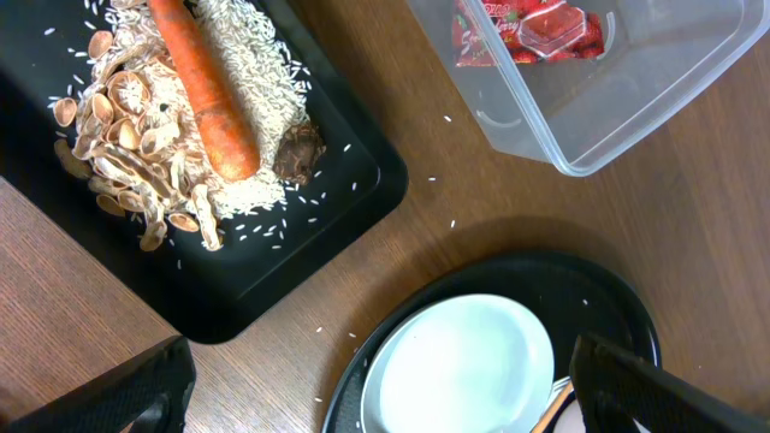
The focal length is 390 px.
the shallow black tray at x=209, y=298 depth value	29.1 cm.
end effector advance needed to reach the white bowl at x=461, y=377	19.0 cm.
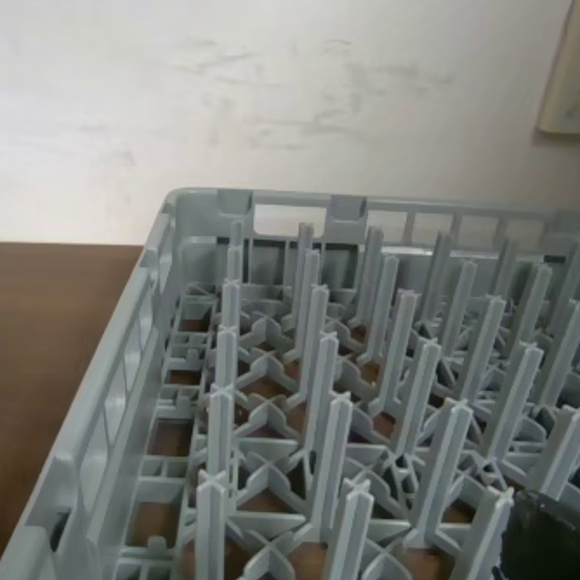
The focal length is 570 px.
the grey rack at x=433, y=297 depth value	46.3 cm.
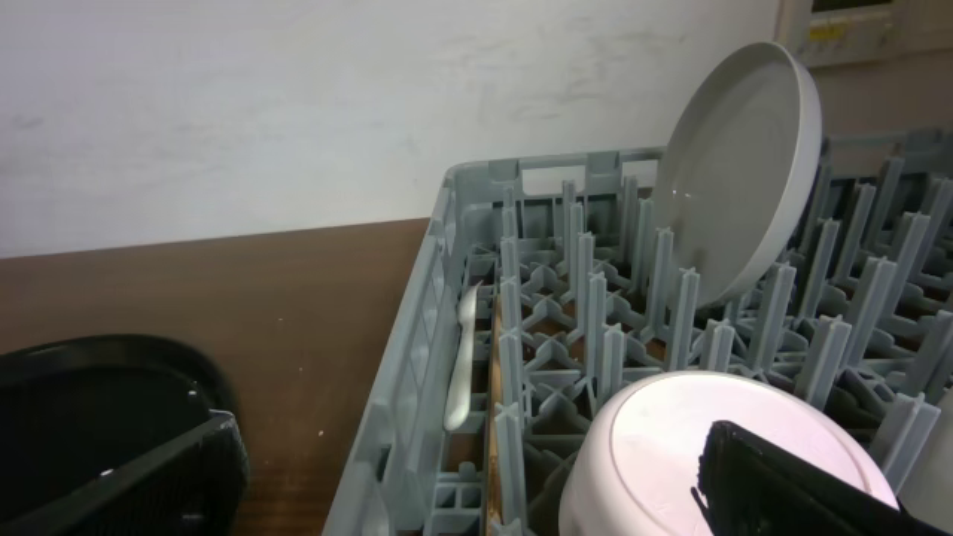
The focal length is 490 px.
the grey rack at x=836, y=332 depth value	23.1 cm.
